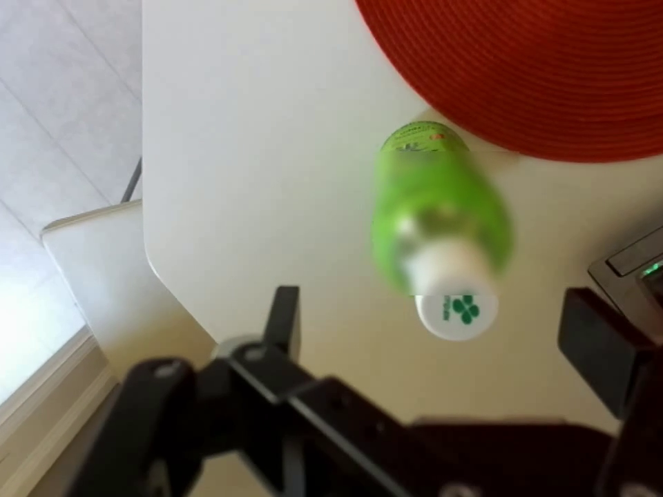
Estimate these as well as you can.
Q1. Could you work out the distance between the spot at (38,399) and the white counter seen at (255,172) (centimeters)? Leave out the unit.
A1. 68.3

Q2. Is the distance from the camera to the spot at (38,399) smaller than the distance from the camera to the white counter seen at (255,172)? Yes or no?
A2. No.

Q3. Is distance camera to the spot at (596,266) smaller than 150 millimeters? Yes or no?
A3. No.

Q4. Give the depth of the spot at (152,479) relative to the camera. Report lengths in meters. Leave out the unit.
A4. 0.082

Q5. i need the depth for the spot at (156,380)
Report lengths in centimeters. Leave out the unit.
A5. 10.5

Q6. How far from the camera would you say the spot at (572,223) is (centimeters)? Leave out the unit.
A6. 37.7

